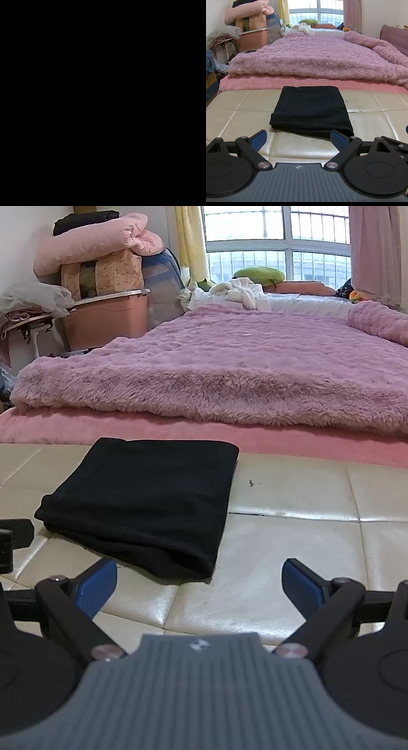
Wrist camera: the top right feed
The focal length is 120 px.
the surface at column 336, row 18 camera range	222.6 centimeters.
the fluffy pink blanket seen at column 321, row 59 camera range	54.5 centimeters.
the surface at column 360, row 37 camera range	135.8 centimeters.
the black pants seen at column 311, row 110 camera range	35.0 centimeters.
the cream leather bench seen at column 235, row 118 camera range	37.1 centimeters.
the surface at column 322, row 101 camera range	39.0 centimeters.
